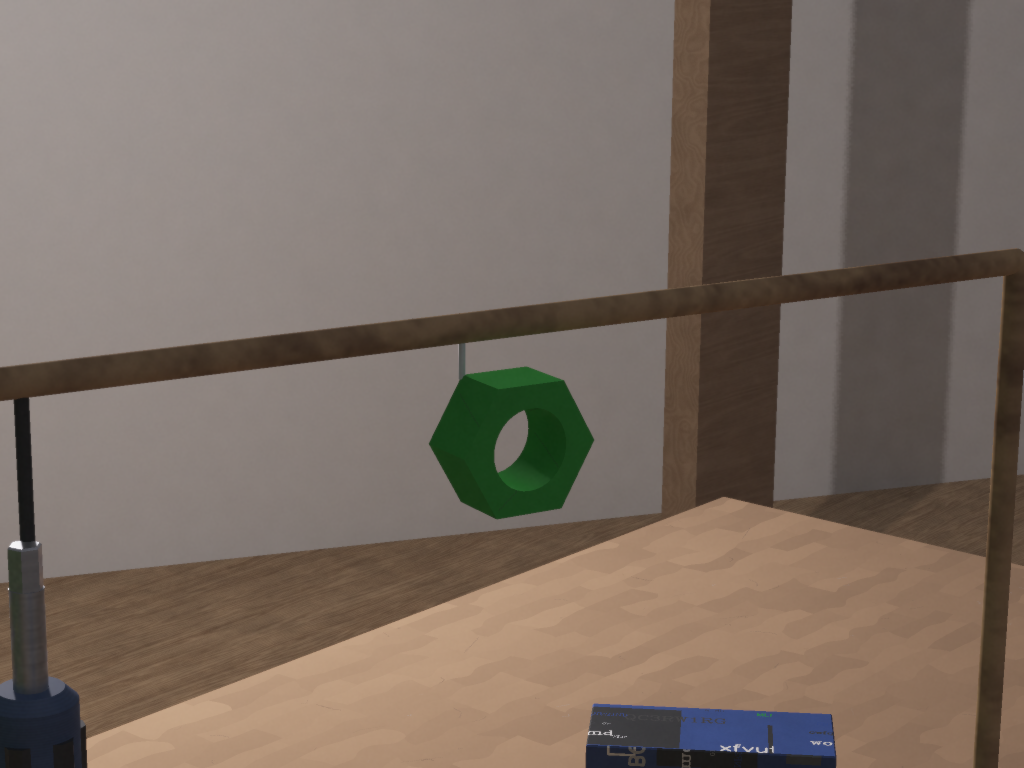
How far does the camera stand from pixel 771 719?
1.22m

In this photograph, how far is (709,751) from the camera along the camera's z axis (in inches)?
46.21

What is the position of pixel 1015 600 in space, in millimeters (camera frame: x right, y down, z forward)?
(365, 157, 1633)

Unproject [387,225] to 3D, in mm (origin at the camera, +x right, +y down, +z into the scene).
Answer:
(-202, -257, 3662)

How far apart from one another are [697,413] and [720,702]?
5.754ft

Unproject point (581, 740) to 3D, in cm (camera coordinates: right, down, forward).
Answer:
(4.2, 21.8, 137.5)

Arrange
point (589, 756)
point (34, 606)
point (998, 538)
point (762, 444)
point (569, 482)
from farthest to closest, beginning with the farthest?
point (762, 444), point (589, 756), point (998, 538), point (569, 482), point (34, 606)

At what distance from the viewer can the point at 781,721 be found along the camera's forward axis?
1213mm

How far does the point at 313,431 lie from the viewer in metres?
3.70

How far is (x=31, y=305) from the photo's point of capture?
3.48 metres

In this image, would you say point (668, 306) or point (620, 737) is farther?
point (620, 737)

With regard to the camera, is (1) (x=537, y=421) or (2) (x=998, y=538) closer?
(1) (x=537, y=421)

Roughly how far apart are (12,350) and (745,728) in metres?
2.47

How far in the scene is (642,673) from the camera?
4.873 ft

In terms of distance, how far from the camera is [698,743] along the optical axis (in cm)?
118.3

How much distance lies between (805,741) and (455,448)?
0.70 meters

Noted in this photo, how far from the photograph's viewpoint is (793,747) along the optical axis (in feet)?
3.87

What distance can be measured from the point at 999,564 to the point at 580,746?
2.434ft

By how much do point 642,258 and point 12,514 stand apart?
1.13 m

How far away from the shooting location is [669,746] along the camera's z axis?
46.40 inches

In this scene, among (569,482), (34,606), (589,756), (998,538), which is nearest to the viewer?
(34,606)

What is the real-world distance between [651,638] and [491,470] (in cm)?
103.2

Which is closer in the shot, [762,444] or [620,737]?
[620,737]
